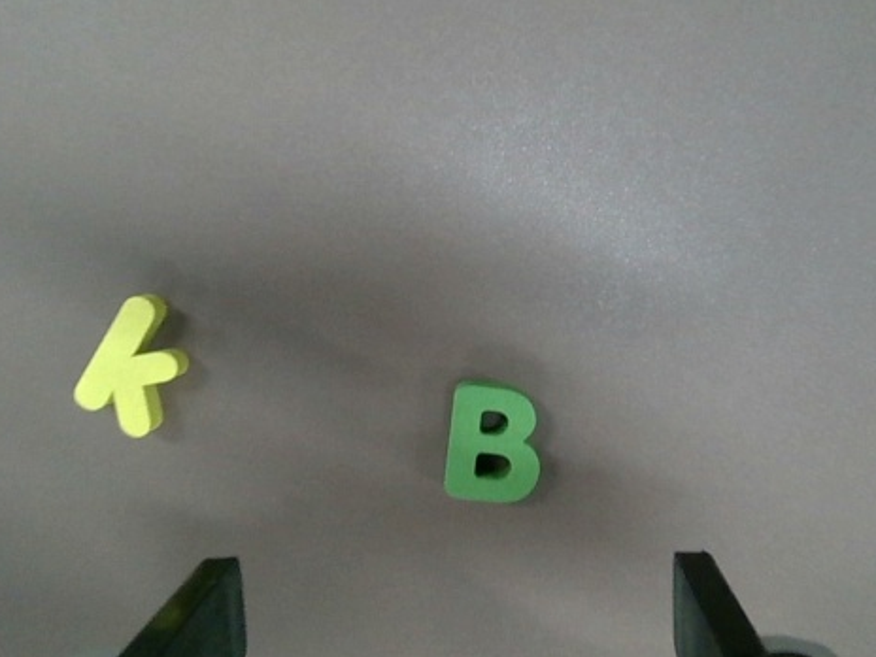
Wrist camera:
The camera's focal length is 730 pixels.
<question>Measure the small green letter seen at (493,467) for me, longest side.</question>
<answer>31 millimetres.</answer>
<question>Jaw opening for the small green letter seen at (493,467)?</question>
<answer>21 millimetres.</answer>
